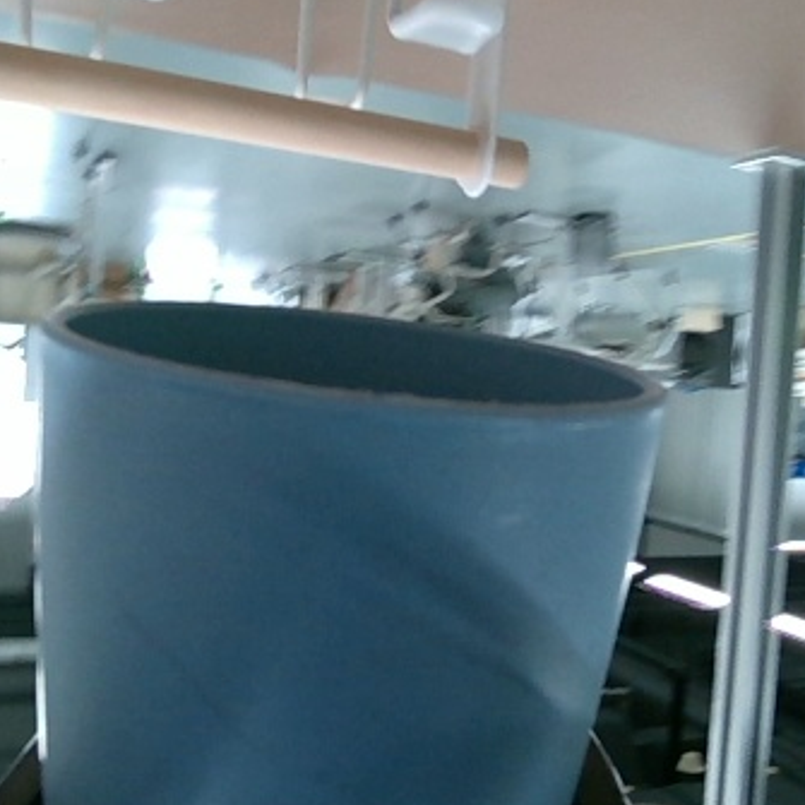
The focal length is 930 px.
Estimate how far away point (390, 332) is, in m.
0.151
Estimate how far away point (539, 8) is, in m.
0.560
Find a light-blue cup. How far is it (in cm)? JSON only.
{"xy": [340, 537], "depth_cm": 8.6}
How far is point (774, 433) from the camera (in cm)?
87.9
